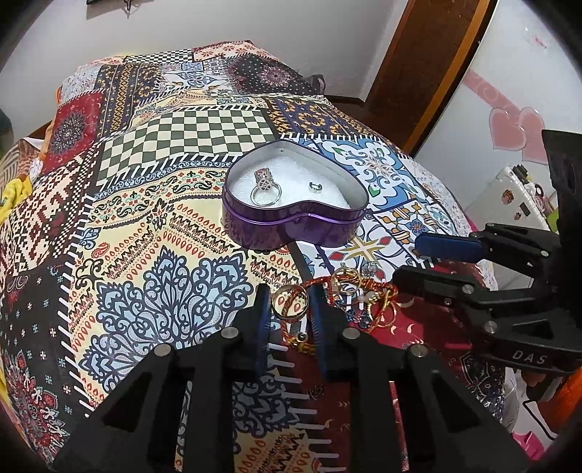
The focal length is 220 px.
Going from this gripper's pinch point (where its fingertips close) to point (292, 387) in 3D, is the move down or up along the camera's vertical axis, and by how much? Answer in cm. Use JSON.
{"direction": "down", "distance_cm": 4.6}

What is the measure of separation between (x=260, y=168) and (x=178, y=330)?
12.6cm

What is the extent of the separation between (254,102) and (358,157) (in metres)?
0.17

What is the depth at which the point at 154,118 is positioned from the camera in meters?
0.21

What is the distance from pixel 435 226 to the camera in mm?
185

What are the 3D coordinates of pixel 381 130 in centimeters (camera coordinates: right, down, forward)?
(83.0, -97.2, 180.6)

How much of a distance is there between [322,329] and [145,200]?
169 mm

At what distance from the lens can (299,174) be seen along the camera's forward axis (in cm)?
17.4

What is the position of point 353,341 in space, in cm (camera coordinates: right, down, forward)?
(2.2, 3.9, 7.3)

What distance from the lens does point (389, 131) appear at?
173.8cm

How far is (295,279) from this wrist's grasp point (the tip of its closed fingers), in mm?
10

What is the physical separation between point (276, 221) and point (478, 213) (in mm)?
913

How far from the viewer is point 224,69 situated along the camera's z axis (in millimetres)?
526

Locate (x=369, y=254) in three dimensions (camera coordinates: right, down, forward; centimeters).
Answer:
(5.7, 1.5, 15.9)

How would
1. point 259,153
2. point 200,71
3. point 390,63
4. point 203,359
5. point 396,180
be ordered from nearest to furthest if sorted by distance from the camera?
point 203,359
point 259,153
point 396,180
point 200,71
point 390,63

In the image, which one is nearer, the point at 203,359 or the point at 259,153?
the point at 203,359

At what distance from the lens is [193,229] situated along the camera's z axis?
14.3cm

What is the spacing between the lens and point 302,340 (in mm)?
116

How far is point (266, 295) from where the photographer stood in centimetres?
10.8

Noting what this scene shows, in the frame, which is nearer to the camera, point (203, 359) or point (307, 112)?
point (203, 359)

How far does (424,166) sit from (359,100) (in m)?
1.32

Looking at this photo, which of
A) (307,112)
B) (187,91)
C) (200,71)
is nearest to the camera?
(307,112)

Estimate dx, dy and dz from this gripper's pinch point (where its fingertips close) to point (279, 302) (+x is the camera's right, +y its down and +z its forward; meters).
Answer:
(-0.007, 0.005, -0.003)

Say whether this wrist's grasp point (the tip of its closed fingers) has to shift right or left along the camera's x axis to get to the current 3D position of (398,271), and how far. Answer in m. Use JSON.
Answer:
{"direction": "right", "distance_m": 0.065}

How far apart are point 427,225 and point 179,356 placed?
21.2 centimetres

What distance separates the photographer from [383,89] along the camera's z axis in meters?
1.63
